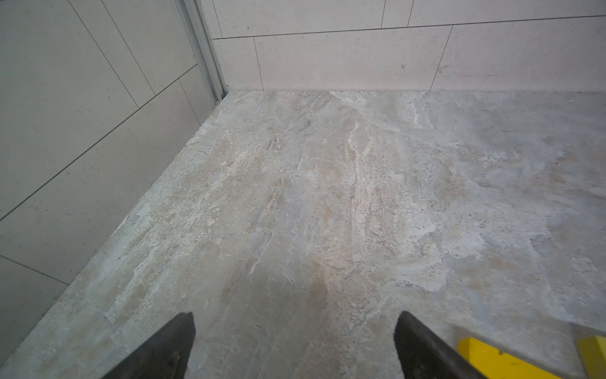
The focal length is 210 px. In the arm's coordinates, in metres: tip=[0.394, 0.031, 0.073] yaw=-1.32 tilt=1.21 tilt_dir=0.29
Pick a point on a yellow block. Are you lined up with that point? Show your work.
Yellow block: pixel (495, 363)
Spot straight below the gripper: (304, 346)
Offset right in the picture: about 0.107 m
Offset up in the picture: about -0.012 m
Picture right, in the arm's axes = (cos(yaw), sin(yaw)) = (cos(-1.32), sin(-1.32)) = (0.248, -0.969)
Picture up, in the arm's axes = (-sin(yaw), cos(yaw)) = (0.969, 0.248)
Move = offset right * picture right + offset up * picture up = 0.107 * (0.248, -0.969) + (-0.012) * (0.969, 0.248) = (0.015, -0.107) m
New position = tip + move = (0.394, 0.031) + (0.015, -0.107) = (0.409, -0.076) m
Distance to move = sqrt(0.015^2 + (-0.107)^2) = 0.108 m
Lined up (within 0.02 m)? 0.108 >= 0.02, so no
